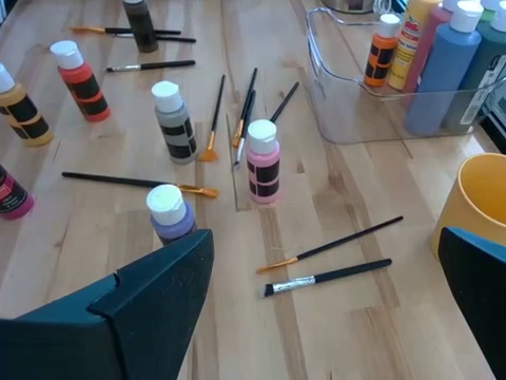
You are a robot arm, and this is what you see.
Q1. How wide is the red bottle at 76,72 from the gripper's point of view? No need to be exact.
A1. 3 centimeters.

Q2. Not the length, the width: how wide is the grey-labelled bottle at 172,114? No need to be exact.
A2. 3 centimeters.

Q3. Not the length, the width: how wide is the pink bottle at 264,144? No need to be exact.
A3. 3 centimeters.

